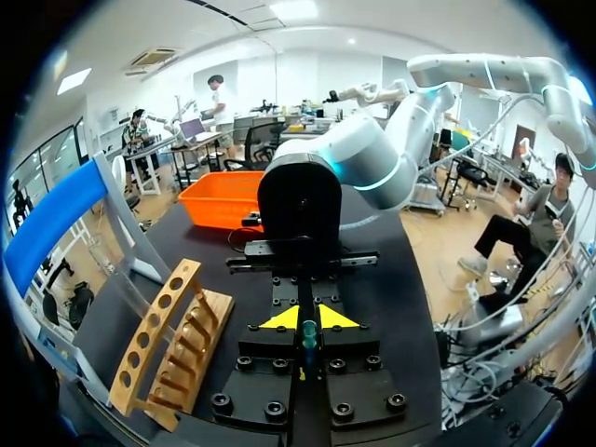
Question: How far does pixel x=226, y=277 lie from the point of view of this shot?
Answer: 0.33 m

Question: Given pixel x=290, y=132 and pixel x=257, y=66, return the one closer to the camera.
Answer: pixel x=290, y=132

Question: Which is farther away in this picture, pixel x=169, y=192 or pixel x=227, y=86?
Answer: pixel x=227, y=86

